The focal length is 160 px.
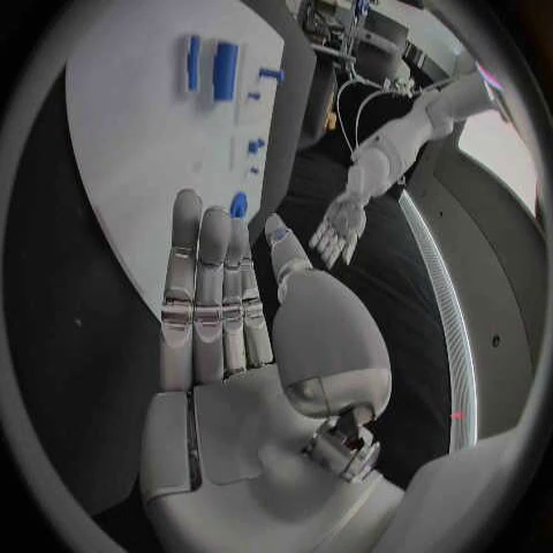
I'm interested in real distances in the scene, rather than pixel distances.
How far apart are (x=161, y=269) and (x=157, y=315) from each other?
0.204ft

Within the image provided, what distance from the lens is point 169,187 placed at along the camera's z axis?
0.469 ft

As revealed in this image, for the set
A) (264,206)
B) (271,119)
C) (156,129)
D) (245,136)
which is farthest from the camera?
(264,206)

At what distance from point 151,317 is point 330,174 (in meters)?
2.802

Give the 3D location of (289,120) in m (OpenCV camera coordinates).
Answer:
(0.061, -0.434, 0.433)

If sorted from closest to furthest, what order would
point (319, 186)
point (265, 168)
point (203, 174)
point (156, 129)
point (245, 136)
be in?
1. point (156, 129)
2. point (203, 174)
3. point (245, 136)
4. point (265, 168)
5. point (319, 186)

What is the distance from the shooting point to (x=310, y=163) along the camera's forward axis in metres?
2.348

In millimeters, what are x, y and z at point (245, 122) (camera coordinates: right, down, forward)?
(-48, -222, 225)

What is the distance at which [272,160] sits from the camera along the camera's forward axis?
447 millimetres

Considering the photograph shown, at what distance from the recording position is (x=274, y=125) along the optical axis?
0.344 m

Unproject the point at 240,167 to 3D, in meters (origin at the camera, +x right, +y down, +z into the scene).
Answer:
(-0.064, -0.173, 0.276)

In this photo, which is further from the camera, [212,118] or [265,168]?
[265,168]

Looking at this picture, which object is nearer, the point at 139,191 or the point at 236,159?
the point at 139,191

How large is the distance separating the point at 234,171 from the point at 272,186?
32.6 cm

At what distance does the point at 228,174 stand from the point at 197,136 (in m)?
0.103

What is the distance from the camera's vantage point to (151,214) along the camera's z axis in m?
0.132

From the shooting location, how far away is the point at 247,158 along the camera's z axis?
28.5 cm

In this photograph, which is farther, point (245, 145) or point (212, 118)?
point (245, 145)

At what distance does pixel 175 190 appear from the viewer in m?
0.154

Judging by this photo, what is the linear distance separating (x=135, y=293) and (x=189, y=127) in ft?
0.554

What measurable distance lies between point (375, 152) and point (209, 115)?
350mm

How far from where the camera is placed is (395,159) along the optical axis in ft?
0.885

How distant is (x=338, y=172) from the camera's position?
252.3 cm
